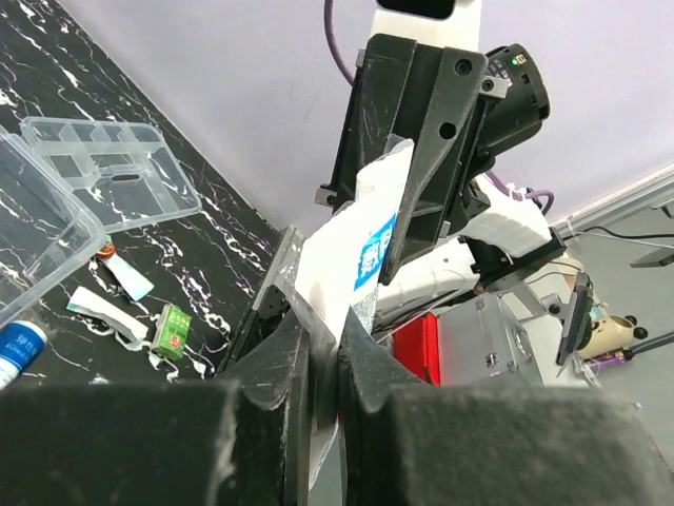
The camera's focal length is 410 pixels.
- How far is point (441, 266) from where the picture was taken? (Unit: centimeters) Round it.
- ~55 cm.
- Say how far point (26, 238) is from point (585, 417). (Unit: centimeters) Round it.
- ~51 cm.
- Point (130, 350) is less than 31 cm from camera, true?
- Nope.
